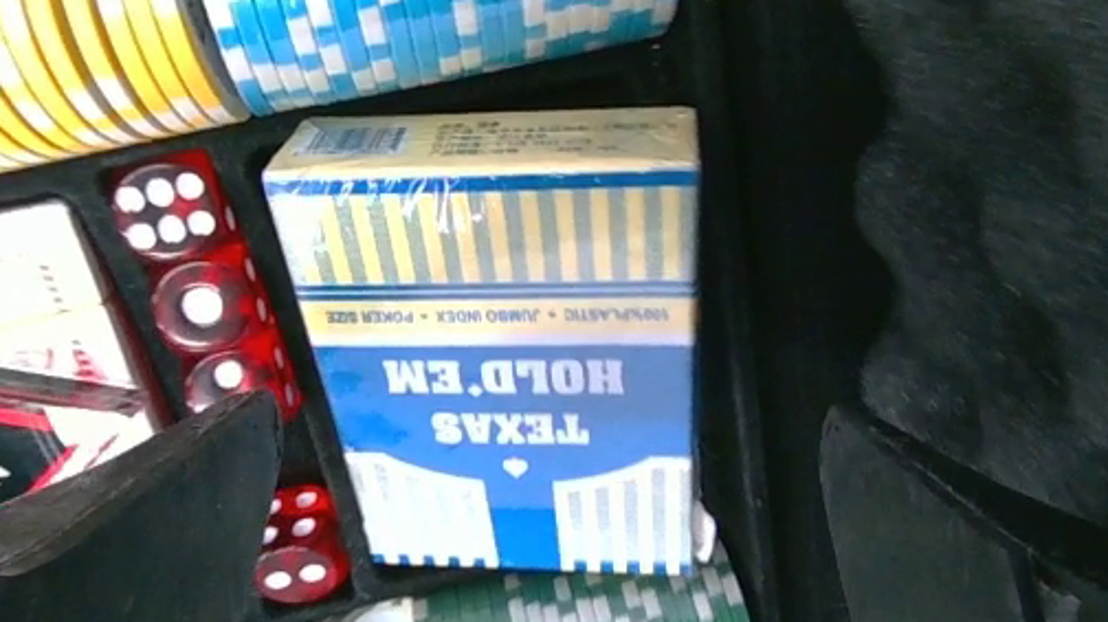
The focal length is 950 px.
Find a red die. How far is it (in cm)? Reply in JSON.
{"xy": [170, 207], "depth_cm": 16.0}
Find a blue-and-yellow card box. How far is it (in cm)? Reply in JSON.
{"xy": [489, 231], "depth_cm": 14.8}
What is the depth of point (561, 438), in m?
0.167
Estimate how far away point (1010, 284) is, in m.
0.138
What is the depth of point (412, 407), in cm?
16.9
